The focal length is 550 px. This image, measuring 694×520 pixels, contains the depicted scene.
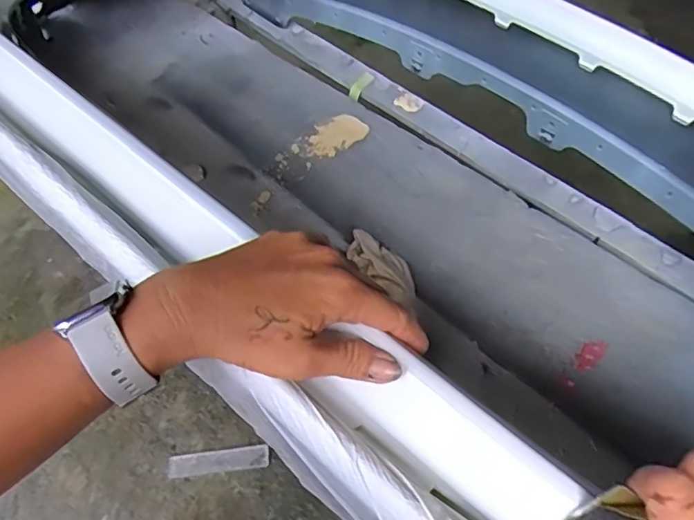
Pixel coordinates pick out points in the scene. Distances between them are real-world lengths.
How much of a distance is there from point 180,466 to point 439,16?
3.886ft

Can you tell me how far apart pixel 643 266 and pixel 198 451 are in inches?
44.56

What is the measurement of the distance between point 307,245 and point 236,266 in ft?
0.150

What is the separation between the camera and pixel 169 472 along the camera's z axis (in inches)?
53.75

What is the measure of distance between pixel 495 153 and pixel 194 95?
1.516 ft

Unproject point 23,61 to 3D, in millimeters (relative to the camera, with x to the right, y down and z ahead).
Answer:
(-292, -179, 498)

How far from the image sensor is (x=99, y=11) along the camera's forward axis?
0.918 metres

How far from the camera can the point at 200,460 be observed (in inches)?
54.31

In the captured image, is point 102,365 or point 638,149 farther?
point 638,149

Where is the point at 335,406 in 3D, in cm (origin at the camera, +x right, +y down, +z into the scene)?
(-0.7, 9.0, 34.0)

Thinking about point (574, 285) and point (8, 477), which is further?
point (574, 285)

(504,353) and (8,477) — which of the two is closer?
(8,477)

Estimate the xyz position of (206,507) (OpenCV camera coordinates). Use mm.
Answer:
(-339, 595, 1328)

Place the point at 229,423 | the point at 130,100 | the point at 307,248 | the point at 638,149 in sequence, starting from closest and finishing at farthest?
the point at 307,248
the point at 638,149
the point at 130,100
the point at 229,423

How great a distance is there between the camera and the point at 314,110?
2.689 ft

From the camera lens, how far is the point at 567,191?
72.9 centimetres

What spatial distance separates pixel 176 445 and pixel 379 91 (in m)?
1.028

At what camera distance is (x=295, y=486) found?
1341mm

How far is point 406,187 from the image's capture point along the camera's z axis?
0.721m

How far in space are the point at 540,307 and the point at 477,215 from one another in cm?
14.4

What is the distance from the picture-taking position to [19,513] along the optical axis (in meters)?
1.317

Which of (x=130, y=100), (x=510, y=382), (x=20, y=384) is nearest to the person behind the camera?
(x=20, y=384)

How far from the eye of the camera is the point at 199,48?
2.984 feet
